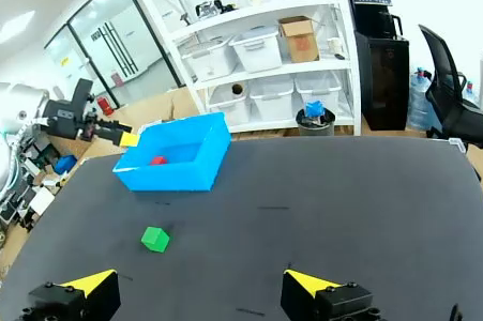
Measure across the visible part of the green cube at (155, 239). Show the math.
Physical size ≈ 4.6 cm
Opposite edges: (141, 237), (169, 241)
Size in the image = √((169 - 141)² + (241 - 237)²) = 28 px
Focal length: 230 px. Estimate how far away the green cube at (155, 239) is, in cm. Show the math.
Depth = focal length × physical size / size in the image = 230 × 4.6 / 28 = 37.8 cm
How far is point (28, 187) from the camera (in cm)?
237.9
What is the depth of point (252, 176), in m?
0.402
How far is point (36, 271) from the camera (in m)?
0.463
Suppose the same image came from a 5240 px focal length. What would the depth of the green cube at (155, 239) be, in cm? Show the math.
Depth = focal length × physical size / size in the image = 5240 × 4.6 / 28 = 860.9 cm
